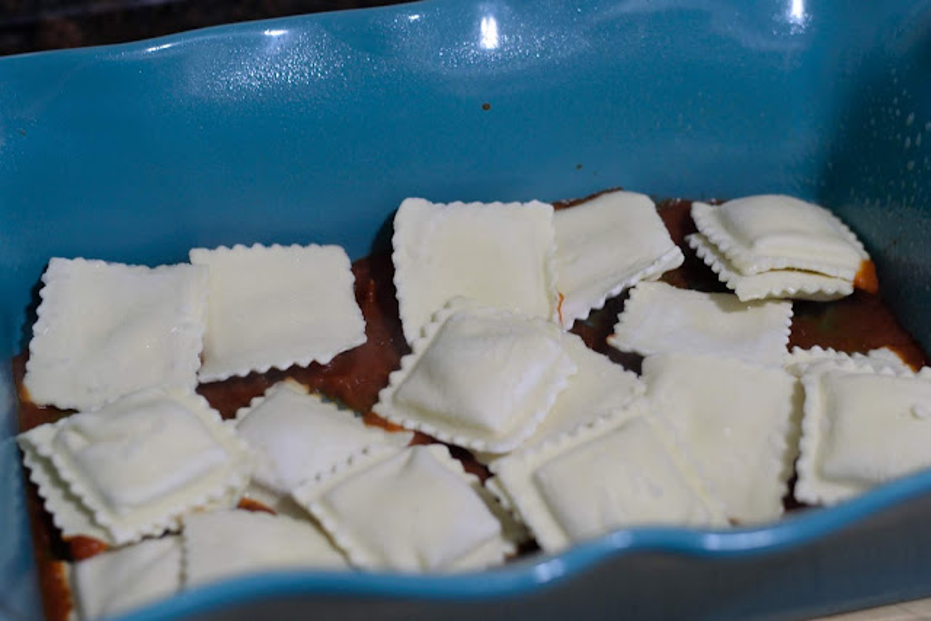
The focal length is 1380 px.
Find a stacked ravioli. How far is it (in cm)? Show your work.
Position in the image: (780, 249)
Opposite edges: (698, 230), (874, 272)
Apparent size = √((874 - 698)² + (272 - 230)²) = 181 px
Actual size ≈ 5.5 cm
Distance = focal length · actual size / apparent size = 1380 · 5.5 / 181 = 41.9 cm
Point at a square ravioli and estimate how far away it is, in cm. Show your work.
Position in the image: (605, 482)
Opposite edges: (492, 487), (698, 479)
Apparent size = √((698 - 492)² + (487 - 479)²) = 206 px
Actual size ≈ 5.3 cm
Distance = focal length · actual size / apparent size = 1380 · 5.3 / 206 = 35.5 cm
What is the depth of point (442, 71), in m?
0.43
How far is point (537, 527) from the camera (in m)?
0.35
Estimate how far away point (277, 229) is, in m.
0.44
